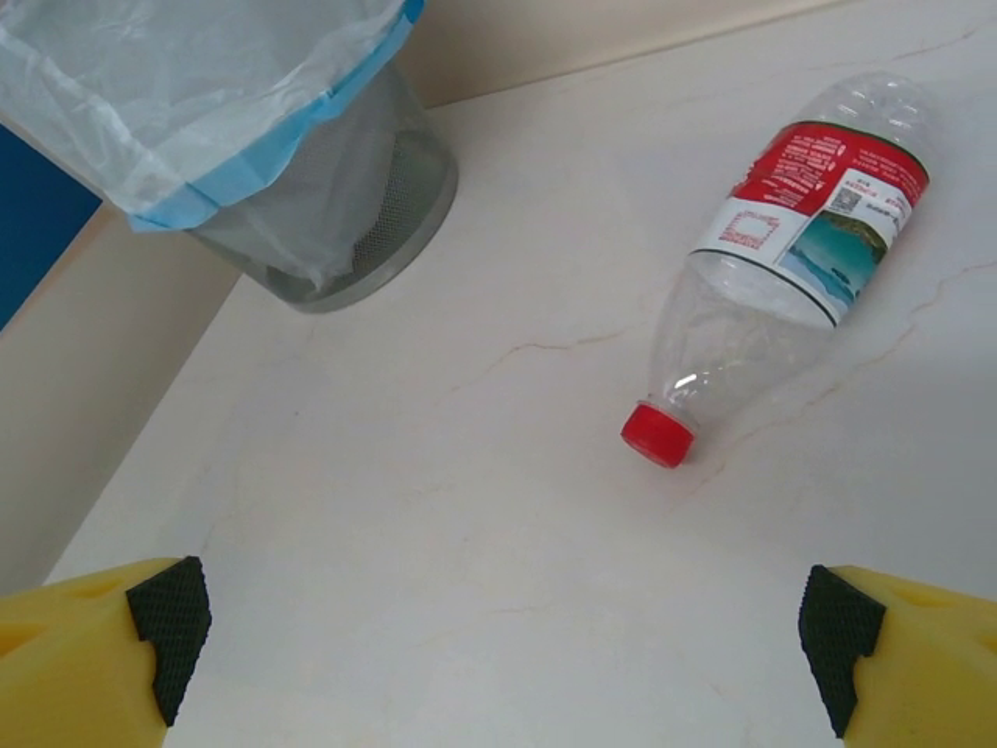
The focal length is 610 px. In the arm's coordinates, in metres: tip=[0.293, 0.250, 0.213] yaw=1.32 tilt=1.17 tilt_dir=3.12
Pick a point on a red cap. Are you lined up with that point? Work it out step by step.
Red cap: at (651, 432)
Going straight down, the gripper lands at: (748, 735)
Gap right in the picture ≈ -0.010 m
Gap up in the picture ≈ 0.119 m
Picture right, in the arm's axes = (cos(yaw), sin(yaw)) = (cos(1.32), sin(1.32)) = (0.248, 0.969)
Picture up, in the arm's axes = (-sin(yaw), cos(yaw)) = (-0.969, 0.248)
Move = gap right × picture right + gap up × picture up = -0.010 × (0.248, 0.969) + 0.119 × (-0.969, 0.248) = (-0.118, 0.020) m
Goal = tip + move = (0.293, 0.250) + (-0.118, 0.020) = (0.175, 0.270) m
Length of the move = √((-0.118)² + 0.020²) = 0.120 m
Lined up (within 0.02 m)? 0.120 ≥ 0.02, so no
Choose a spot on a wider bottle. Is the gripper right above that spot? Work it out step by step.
Wider bottle: at (801, 234)
Going straight down, the gripper lands at: (748, 735)
Gap right in the picture ≈ 0.078 m
Gap up in the picture ≈ 0.194 m
Picture right, in the arm's axes = (cos(yaw), sin(yaw)) = (cos(1.32), sin(1.32)) = (0.248, 0.969)
Picture up, in the arm's axes = (-sin(yaw), cos(yaw)) = (-0.969, 0.248)
Move = gap right × picture right + gap up × picture up = 0.078 × (0.248, 0.969) + 0.194 × (-0.969, 0.248) = (-0.169, 0.124) m
Goal = tip + move = (0.293, 0.250) + (-0.169, 0.124) = (0.124, 0.374) m
Length of the move = √((-0.169)² + 0.124²) = 0.210 m
Lined up (within 0.02 m)? 0.210 ≥ 0.02, so no
